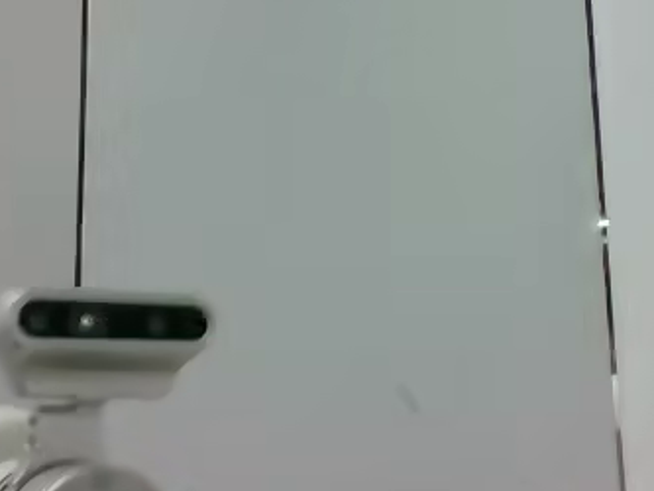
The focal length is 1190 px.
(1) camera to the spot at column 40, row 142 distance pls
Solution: 825 millimetres.
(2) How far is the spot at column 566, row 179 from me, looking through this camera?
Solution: 898 millimetres.
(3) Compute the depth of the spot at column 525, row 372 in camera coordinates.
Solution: 876 millimetres.
